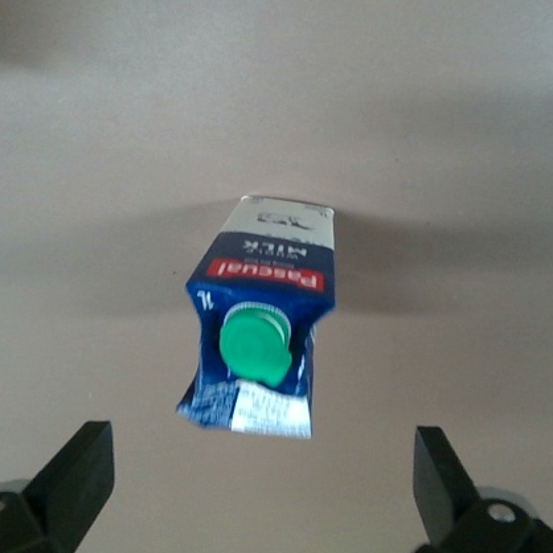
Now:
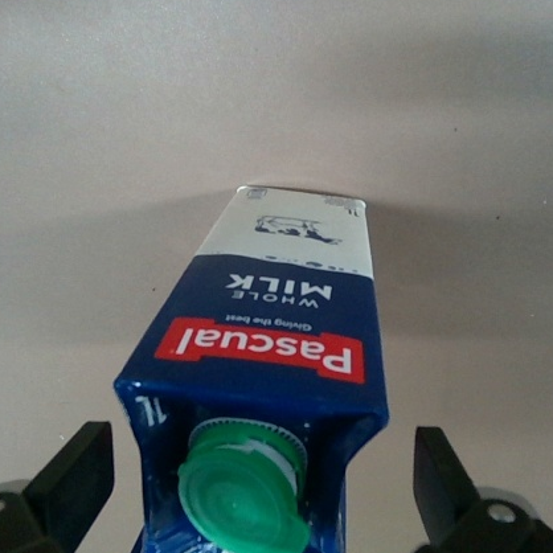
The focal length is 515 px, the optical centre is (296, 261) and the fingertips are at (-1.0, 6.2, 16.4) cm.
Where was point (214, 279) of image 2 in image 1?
[235, 243]
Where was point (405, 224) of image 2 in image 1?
[361, 227]
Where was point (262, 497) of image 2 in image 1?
[266, 341]
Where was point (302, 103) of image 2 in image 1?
[290, 139]
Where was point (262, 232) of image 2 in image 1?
[262, 221]
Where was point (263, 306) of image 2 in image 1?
[265, 256]
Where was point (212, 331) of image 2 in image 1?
[237, 265]
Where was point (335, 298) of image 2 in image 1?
[308, 255]
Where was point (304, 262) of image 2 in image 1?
[290, 238]
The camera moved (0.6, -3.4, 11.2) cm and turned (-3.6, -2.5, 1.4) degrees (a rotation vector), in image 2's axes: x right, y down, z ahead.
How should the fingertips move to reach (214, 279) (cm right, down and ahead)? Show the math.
In image 1: (235, 243)
Lens distortion: small
Corrected for the turn = (235, 243) rotated by (3.6, 2.5, -1.4) degrees = (257, 212)
Parallax in y = 212 - 279 = -67 px
Pixels from centre = 212 - 261 = -49 px
Depth = (focal length * move down - pixels from centre * move ahead) / parallax = (515 * (-3.4) - (-49) * 11.2) / (-67) = (-1751 - (-548.8)) / (-67) = -1202.2 / (-67) = 17.9 cm
Right of the camera = (x - centre x) * depth / focal length = (214 - 296) * 17.9 / 515 = -2.9 cm
Down from the camera = (y - centre y) * depth / focal length = (279 - 261) * 17.9 / 515 = 0.6 cm
Offset = (right, down, depth) - fingertips = (-2.9, 0.6, 17.9) - (-1.0, 6.2, 16.4) = (-1.9, -5.6, 1.5) cm
Would closing now pinch that exact spot? no
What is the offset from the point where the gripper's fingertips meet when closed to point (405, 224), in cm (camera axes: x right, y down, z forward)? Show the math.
In image 1: (361, 227)
Lens distortion: small
Corrected for the turn = (361, 227) rotated by (3.6, 2.5, -1.4) degrees = (383, 192)
Parallax in y = 192 - 224 = -32 px
Pixels from centre = 192 - 261 = -69 px
Depth = (focal length * move down - pixels from centre * move ahead) / parallax = (515 * (-3.4) - (-69) * 11.2) / (-32) = (-1751 - (-772.8)) / (-32) = -978.2 / (-32) = 30.6 cm
Right of the camera = (x - centre x) * depth / focal length = (405 - 296) * 30.6 / 515 = 6.5 cm
Down from the camera = (y - centre y) * depth / focal length = (224 - 261) * 30.6 / 515 = -2.2 cm
Offset = (right, down, depth) - fingertips = (6.5, -2.2, 30.6) - (-1.0, 6.2, 16.4) = (7.5, -8.4, 14.2) cm
Would closing now pinch that exact spot? no
